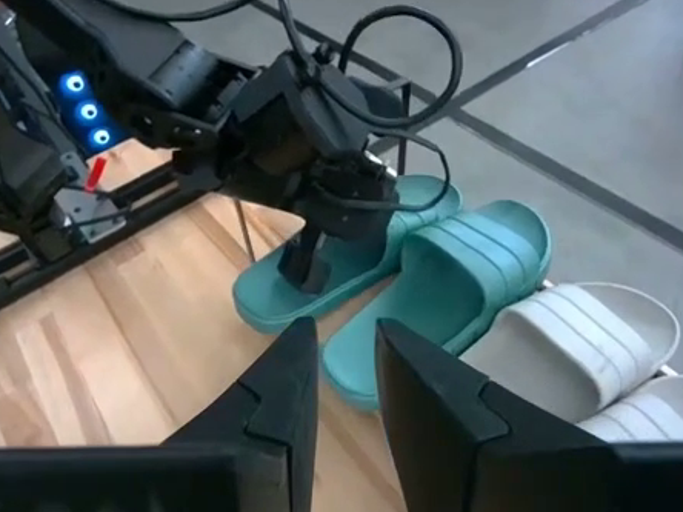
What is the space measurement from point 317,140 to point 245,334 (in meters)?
0.278

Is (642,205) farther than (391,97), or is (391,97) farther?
(642,205)

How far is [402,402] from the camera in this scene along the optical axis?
86 mm

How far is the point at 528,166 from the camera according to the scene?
1.986 m

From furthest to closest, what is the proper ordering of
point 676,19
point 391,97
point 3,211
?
point 676,19, point 3,211, point 391,97

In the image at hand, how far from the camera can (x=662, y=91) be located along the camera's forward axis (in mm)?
2221

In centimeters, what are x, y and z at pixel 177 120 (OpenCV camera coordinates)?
(-10.9, -9.0, 32.5)

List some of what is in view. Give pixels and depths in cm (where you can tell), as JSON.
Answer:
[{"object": "footbed", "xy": [268, 294], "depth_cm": 46.3}, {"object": "thin black upright wire", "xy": [245, 232]}]

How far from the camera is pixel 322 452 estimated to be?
44.6 centimetres

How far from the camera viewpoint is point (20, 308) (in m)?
0.558

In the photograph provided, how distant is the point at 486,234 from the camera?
0.454 metres

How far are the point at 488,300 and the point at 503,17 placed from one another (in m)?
2.750

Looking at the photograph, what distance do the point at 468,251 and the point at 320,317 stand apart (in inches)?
5.82

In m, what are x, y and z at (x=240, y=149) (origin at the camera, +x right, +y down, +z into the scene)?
(-0.071, -0.075, 0.350)

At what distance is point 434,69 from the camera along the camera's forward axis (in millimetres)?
2458

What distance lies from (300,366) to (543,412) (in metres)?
0.036

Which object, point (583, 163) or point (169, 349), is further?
point (583, 163)

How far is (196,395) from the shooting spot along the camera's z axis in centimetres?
48.3
